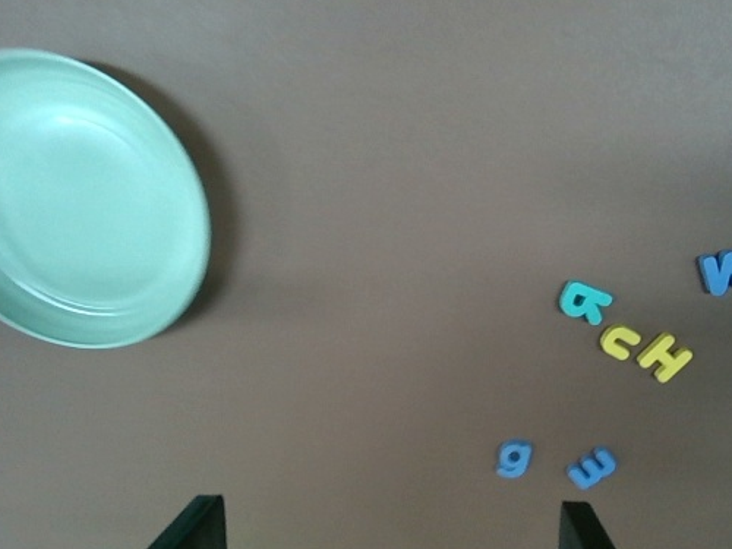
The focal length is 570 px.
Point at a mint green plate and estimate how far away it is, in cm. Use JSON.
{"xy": [84, 220], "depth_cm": 40.0}
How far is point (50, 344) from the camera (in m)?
0.441
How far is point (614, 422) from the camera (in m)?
0.463
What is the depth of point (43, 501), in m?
0.499
